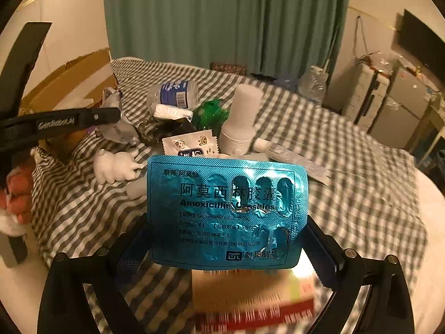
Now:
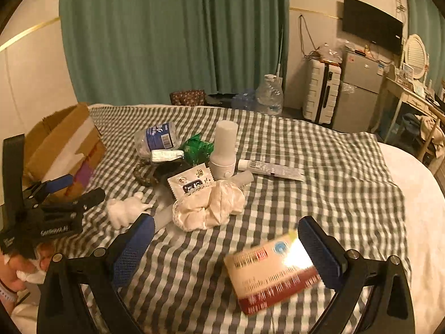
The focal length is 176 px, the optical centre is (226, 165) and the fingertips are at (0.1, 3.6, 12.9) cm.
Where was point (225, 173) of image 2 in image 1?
[235, 148]
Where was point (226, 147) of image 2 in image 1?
[243, 117]
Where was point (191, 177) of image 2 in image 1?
[191, 144]
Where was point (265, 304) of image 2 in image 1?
[225, 327]
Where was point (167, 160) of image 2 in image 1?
[170, 118]
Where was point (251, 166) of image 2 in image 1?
[269, 149]
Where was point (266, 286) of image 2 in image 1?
[234, 308]
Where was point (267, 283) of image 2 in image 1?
[237, 304]
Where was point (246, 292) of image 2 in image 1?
[206, 307]
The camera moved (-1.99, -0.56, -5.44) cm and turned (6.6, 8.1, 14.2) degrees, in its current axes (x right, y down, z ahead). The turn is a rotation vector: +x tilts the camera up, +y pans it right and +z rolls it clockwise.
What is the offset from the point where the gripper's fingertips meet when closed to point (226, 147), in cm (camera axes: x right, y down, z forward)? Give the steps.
In image 1: (243, 117)
Lens distortion: small
Corrected for the turn = (243, 117) rotated by (-6.6, -8.1, -14.2) degrees = (209, 138)
Parallax in x = 209 - 226 = -17 px
Pixels from centre = 209 - 226 = -17 px
Depth = (focal length * move right - pixels from centre * move ahead) / parallax = (176 * (-1.99) - (-17) * (-5.44)) / (-17) = (-350.24 - 92.48) / (-17) = -442.72 / (-17) = 26.0 cm
Right of the camera = (x - centre x) * depth / focal length = (226 - 226) * 26.0 / 176 = 0.0 cm
Down from the camera = (y - centre y) * depth / focal length = (147 - 165) * 26.0 / 176 = -2.7 cm
From the fingertips = (right, down, depth) - fingertips = (0.0, -2.7, 26.0) - (0.1, 3.6, 12.9) = (-0.1, -6.3, 13.1) cm
Would closing now pinch that exact spot? no
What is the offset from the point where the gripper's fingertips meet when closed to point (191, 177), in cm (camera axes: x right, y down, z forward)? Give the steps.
In image 1: (191, 144)
Lens distortion: small
Corrected for the turn = (191, 144) rotated by (-6.6, -8.1, -14.2) degrees = (163, 176)
Parallax in x = 163 - 191 = -28 px
Pixels from centre = 163 - 226 = -63 px
Depth = (focal length * move right - pixels from centre * move ahead) / parallax = (176 * (-1.99) - (-63) * (-5.44)) / (-28) = (-350.24 - 342.72) / (-28) = -692.96 / (-28) = 24.7 cm
Right of the camera ~ -5.1 cm
Down from the camera ~ 1.8 cm
From the fingertips = (right, down, depth) - fingertips = (-5.1, 1.8, 24.7) - (0.1, 3.6, 12.9) = (-5.2, -1.8, 11.8) cm
Would closing now pinch that exact spot? no
